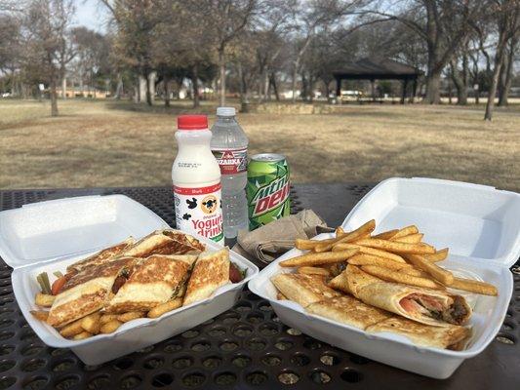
The larger object between the french fry located at column 400, row 277 and the wrap sandwich located at column 388, row 323 turns out to be the wrap sandwich.
The estimate for the length of the pile of french fries located at column 383, row 258 is 20.0 cm.
The french fry located at column 400, row 277 measures 0.9 cm across.
The french fry located at column 400, row 277 is at a depth of 56.8 cm.
The 3D distance between the grilled wrap half located at column 405, row 298 and the pile of french fries located at column 383, row 258 comes to 7.3 cm.
